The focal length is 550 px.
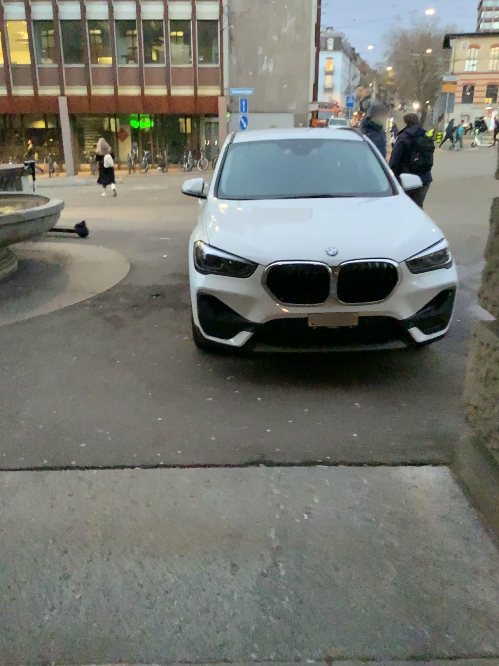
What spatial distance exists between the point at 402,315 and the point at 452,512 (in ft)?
4.58

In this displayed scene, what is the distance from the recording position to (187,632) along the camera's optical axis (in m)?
1.71

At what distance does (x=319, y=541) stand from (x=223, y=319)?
5.68ft

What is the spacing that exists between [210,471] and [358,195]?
2670mm

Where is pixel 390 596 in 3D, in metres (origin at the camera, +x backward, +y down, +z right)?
(-1.85, 0.90, 0.47)

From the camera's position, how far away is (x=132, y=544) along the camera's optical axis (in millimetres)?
2096

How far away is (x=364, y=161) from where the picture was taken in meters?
4.75

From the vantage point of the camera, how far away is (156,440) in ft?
9.36

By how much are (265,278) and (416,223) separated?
1104 mm

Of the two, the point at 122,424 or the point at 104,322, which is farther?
the point at 104,322

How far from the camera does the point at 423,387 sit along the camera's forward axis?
3.46 m

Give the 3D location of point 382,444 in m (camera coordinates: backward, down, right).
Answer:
(-2.80, 0.60, 0.67)

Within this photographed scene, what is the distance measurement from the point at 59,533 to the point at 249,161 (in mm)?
3468

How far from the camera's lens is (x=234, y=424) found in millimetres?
3016

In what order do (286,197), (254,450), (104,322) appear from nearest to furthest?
(254,450)
(286,197)
(104,322)

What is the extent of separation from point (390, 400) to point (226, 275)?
126 centimetres

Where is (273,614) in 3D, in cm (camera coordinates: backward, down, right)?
(-178, 92, 8)

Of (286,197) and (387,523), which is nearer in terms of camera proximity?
(387,523)

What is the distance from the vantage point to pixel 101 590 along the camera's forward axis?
6.13 feet

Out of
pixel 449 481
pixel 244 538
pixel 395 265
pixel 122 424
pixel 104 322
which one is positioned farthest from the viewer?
pixel 104 322

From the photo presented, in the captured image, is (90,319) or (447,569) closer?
(447,569)

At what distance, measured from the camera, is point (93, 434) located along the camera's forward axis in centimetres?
290

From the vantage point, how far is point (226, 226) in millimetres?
3705
